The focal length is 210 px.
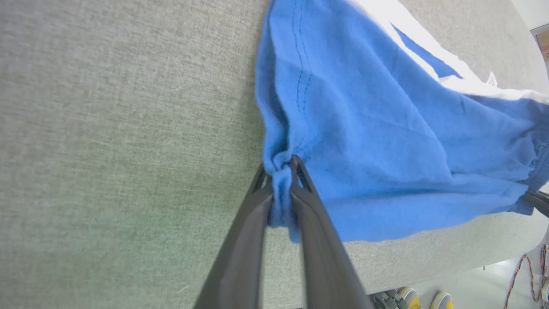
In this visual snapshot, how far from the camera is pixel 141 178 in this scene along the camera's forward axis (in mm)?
96

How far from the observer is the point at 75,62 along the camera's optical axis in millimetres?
82

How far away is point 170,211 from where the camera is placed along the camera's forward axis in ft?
0.34

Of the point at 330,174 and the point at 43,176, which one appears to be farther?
the point at 330,174

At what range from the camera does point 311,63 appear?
0.12 metres

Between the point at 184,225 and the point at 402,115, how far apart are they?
0.486ft

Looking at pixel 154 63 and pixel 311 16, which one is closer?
pixel 154 63

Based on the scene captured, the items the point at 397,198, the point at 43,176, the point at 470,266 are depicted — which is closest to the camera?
the point at 43,176

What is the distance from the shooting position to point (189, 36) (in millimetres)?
98

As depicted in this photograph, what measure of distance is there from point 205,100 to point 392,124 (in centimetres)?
11.7

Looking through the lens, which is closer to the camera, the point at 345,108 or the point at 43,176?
the point at 43,176

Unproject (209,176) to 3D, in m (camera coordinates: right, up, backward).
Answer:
(-0.033, -0.015, -0.107)

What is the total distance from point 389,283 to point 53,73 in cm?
26.7

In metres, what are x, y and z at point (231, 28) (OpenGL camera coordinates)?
(-0.021, 0.060, -0.105)

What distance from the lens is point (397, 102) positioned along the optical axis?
135 millimetres

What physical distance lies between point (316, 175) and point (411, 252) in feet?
0.48

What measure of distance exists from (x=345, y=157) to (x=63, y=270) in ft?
0.49

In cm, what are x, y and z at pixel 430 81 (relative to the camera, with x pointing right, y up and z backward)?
(11.6, 4.8, -15.1)

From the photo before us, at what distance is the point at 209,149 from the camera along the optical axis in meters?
0.11

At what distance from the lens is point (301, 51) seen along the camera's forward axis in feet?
0.39

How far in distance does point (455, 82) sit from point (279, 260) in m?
0.20

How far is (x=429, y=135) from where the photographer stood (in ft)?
0.47

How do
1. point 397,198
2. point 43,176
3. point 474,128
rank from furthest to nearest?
point 474,128, point 397,198, point 43,176
